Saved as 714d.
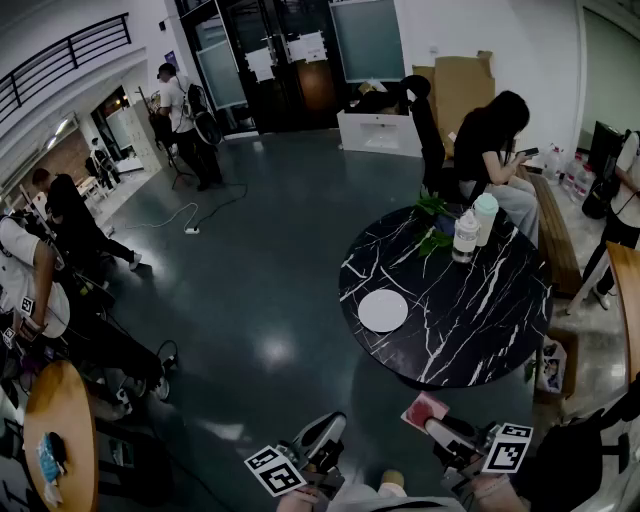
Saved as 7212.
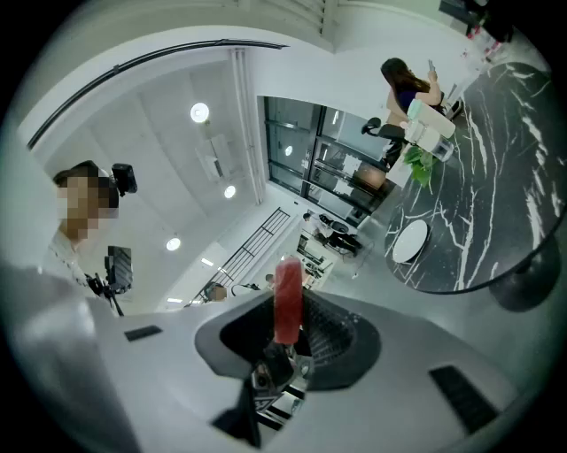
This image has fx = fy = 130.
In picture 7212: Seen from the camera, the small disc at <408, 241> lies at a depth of 0.35 metres.
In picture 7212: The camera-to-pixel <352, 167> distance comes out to 3.53 metres.
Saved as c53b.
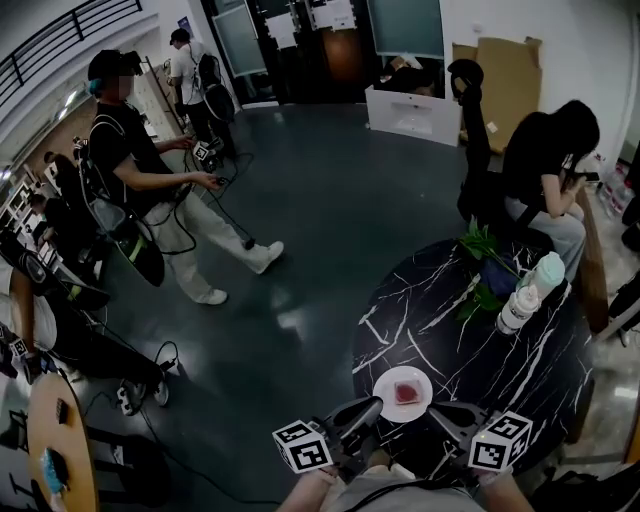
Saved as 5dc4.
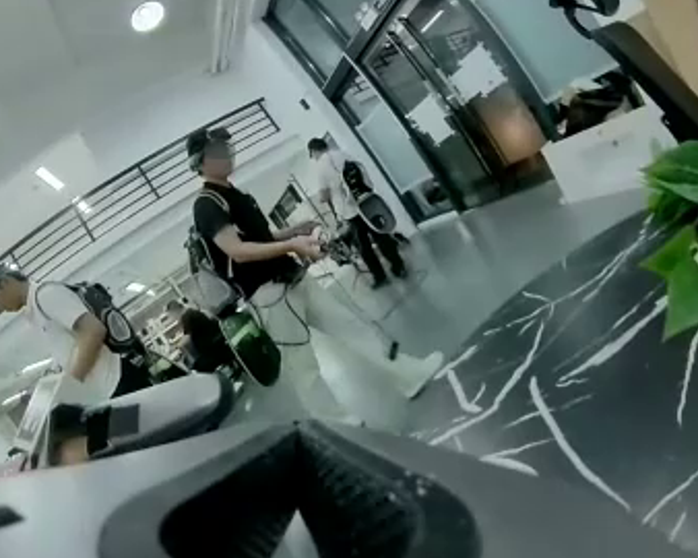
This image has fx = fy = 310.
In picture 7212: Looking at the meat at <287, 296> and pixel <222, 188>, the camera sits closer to the meat at <287, 296>.
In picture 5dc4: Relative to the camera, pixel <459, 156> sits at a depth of 3.90 metres.
